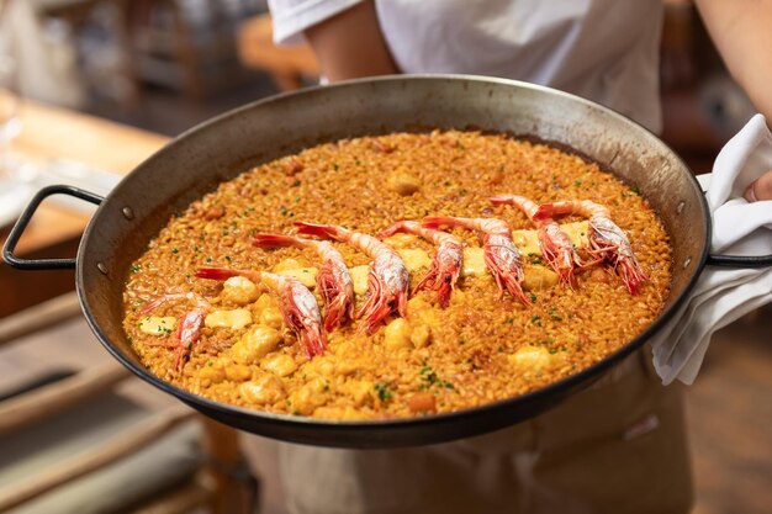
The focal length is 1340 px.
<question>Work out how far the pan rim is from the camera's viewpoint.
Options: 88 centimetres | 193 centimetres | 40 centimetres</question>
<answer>88 centimetres</answer>
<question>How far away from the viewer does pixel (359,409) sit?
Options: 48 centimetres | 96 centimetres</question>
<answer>96 centimetres</answer>
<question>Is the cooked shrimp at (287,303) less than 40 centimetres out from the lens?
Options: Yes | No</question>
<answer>No</answer>
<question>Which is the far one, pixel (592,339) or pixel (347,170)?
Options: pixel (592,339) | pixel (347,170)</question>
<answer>pixel (347,170)</answer>
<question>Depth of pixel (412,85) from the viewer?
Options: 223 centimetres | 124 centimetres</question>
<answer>124 centimetres</answer>
